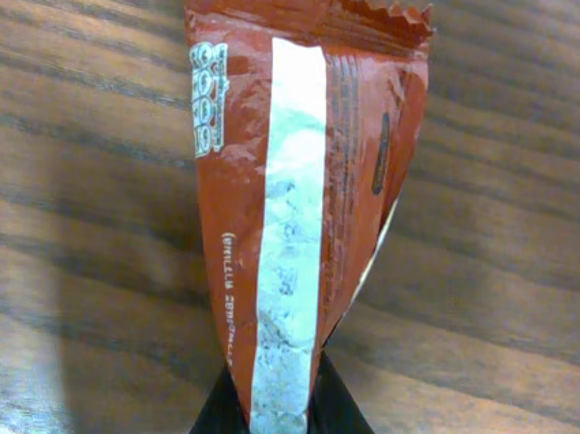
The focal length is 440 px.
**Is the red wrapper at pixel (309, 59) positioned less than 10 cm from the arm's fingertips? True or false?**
True

